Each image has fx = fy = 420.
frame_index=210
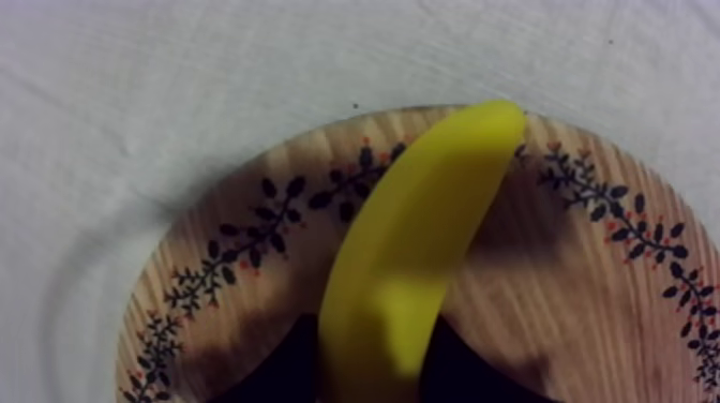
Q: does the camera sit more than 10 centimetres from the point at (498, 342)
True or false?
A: True
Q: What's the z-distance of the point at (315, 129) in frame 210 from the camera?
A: Approx. 15.6 centimetres
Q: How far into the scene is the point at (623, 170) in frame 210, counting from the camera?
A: Approx. 13.8 centimetres
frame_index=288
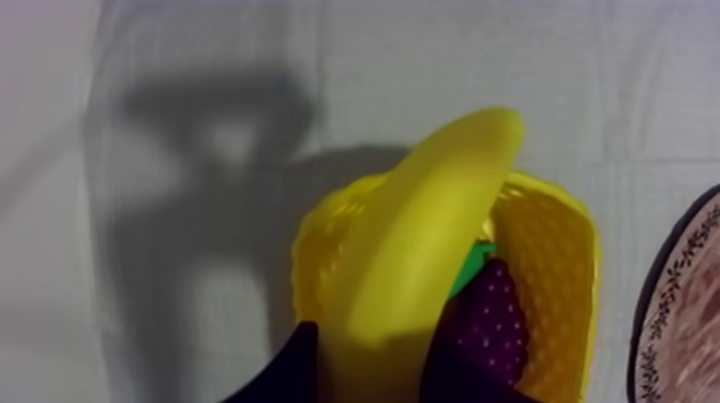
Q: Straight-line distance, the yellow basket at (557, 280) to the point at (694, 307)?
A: Approx. 20.3 centimetres
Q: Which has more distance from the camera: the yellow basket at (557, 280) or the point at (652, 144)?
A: The point at (652, 144)
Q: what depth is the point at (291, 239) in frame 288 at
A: Approx. 35.8 centimetres
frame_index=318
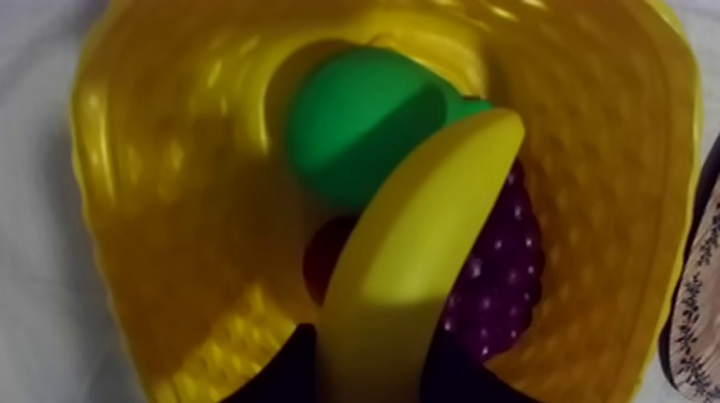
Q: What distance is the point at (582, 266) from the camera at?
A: Approx. 16.9 centimetres
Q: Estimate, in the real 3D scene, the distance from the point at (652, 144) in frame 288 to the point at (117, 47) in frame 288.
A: Approx. 54.9 centimetres
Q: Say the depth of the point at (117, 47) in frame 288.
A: Approx. 36.1 centimetres
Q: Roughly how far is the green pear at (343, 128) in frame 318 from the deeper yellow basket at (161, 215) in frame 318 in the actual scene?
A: Approx. 7.4 centimetres
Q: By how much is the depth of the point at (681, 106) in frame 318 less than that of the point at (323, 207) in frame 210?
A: 5.3 centimetres
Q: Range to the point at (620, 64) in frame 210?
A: Approx. 14.9 centimetres
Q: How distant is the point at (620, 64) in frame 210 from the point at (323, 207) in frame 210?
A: Approx. 14.4 centimetres
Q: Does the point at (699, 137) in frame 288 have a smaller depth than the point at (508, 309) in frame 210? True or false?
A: False
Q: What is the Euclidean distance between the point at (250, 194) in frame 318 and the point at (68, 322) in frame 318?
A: Approx. 22.5 centimetres
